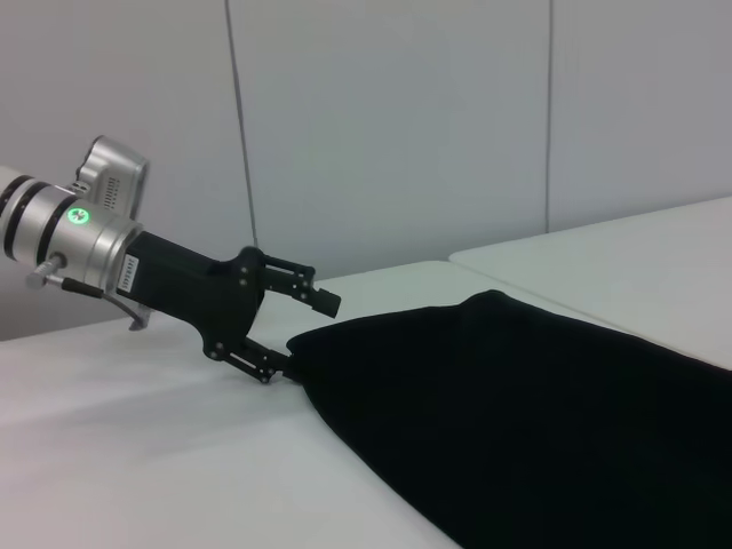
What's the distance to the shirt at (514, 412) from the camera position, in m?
roughly 0.454 meters
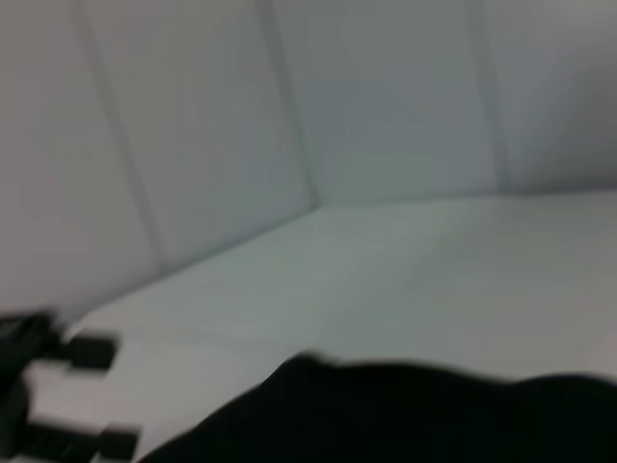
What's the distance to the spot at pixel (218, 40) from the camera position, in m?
roughly 1.055 meters
